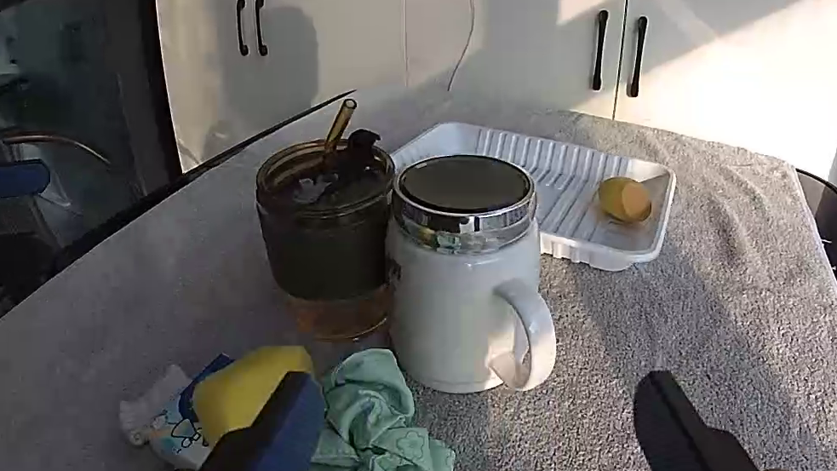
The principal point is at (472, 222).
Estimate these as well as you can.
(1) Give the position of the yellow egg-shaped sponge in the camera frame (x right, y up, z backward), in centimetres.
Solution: (13.5, 3.9, -45.7)
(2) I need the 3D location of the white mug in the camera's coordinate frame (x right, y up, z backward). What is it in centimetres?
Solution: (-0.5, -3.4, -26.8)
